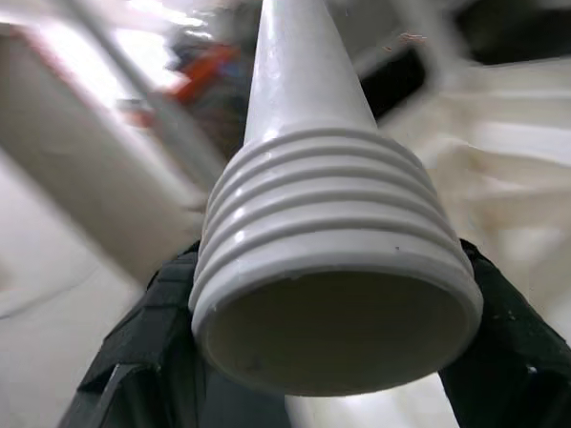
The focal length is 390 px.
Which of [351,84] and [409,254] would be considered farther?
[351,84]

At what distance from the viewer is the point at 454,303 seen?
0.062 m

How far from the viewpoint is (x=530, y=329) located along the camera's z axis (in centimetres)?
6.2

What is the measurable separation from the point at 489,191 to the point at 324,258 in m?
0.240

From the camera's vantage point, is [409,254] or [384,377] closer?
[409,254]

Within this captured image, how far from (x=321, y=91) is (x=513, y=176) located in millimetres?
221

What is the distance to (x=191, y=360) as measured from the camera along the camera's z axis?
6.5cm

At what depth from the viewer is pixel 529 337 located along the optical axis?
0.199ft

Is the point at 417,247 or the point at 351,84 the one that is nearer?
the point at 417,247

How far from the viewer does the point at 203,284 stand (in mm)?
61

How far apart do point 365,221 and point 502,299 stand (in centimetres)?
3.1

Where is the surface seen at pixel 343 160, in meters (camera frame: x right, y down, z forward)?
(0.009, -0.008, 0.060)

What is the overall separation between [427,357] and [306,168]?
0.133ft

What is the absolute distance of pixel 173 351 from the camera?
60 millimetres

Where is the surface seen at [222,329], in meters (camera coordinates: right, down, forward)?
(-0.011, 0.020, 0.067)

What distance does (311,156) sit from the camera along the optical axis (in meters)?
0.062

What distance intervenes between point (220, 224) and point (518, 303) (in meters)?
0.052

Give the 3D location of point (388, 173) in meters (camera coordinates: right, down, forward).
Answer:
(0.016, -0.006, 0.060)

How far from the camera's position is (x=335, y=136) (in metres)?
0.064

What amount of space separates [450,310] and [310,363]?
27mm

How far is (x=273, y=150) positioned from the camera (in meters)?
0.064
